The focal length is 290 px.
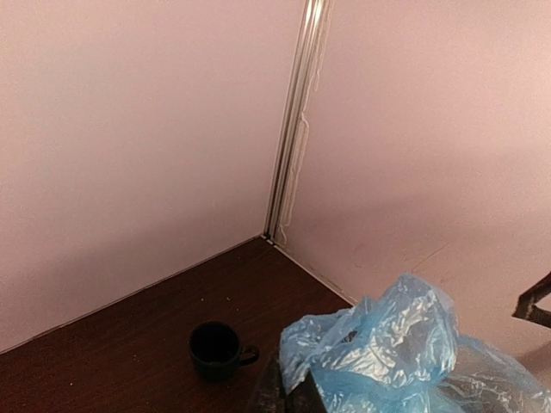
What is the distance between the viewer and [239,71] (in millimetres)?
528

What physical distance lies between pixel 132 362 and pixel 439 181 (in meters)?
0.68

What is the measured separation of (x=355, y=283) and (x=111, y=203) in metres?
0.60

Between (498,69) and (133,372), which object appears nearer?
(498,69)

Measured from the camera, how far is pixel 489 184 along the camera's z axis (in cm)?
43.5

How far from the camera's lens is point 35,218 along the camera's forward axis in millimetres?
356

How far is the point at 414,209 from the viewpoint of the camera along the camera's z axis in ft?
1.84

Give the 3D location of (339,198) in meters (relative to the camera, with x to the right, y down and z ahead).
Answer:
(0.137, -0.040, 0.689)

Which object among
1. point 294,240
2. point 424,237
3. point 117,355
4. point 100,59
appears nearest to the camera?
point 100,59

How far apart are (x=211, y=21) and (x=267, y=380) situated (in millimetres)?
539

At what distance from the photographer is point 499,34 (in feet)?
1.08

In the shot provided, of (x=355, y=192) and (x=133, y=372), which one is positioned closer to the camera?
(x=133, y=372)

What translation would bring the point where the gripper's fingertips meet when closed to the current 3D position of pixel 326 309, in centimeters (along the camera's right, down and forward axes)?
(10.2, 16.8, 55.8)

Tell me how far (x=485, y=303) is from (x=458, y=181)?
10.61 inches

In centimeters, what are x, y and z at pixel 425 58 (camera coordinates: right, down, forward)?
(26.6, -29.1, 44.2)

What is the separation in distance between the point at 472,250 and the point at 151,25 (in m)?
0.71

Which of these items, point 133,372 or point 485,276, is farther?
point 485,276

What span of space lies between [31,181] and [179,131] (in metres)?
0.28

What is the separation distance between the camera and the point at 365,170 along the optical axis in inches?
24.25

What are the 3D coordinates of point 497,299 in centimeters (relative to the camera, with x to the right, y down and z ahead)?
(44.4, 17.6, 46.9)

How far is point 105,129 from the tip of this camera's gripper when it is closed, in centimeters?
45.6

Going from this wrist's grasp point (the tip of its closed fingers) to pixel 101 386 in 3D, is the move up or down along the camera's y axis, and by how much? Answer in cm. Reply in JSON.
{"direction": "down", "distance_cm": 25.6}

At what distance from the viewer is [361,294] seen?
28.68 inches

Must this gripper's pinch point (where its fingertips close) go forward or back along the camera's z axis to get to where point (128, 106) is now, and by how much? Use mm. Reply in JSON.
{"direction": "forward", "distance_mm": 312}

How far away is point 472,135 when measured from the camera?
43.2cm

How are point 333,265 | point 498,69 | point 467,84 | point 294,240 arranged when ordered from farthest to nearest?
1. point 294,240
2. point 333,265
3. point 467,84
4. point 498,69

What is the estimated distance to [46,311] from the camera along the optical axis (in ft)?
1.40
